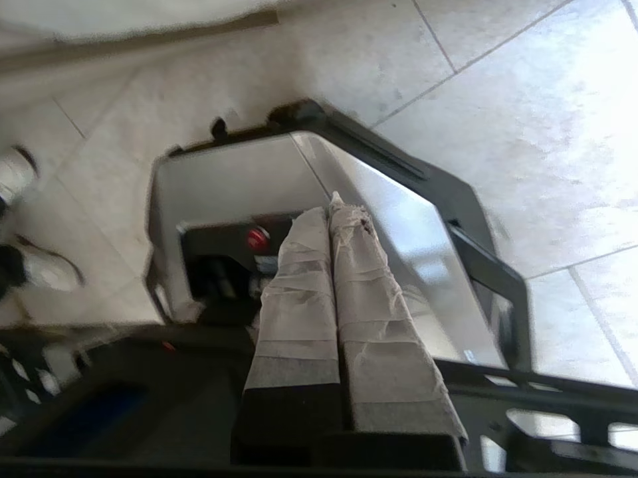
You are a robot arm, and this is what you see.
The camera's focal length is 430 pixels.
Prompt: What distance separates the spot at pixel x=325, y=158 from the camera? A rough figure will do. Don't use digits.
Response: forty-six centimetres

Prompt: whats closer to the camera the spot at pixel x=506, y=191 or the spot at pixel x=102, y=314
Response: the spot at pixel x=506, y=191

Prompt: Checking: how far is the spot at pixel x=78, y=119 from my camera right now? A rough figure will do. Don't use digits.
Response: ninety-one centimetres

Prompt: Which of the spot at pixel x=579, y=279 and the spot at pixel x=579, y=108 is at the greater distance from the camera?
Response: the spot at pixel x=579, y=279

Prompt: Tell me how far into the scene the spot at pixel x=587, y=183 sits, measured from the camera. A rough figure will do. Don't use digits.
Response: sixty centimetres

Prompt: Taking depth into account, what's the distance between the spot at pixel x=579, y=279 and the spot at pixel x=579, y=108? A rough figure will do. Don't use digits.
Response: twenty-six centimetres

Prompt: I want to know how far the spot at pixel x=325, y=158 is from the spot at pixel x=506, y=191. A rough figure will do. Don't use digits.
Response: thirty-three centimetres

